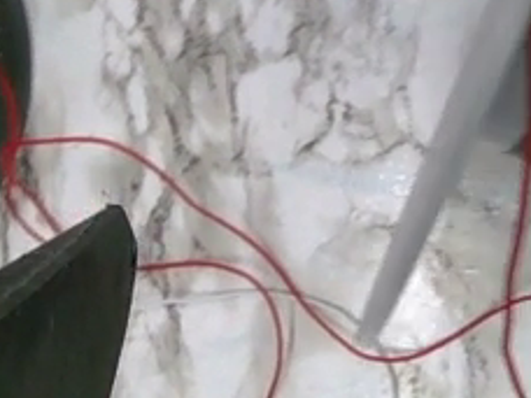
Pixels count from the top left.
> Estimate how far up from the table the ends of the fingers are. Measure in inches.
around 8.4 inches
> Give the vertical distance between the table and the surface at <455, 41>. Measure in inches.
around 0.0 inches
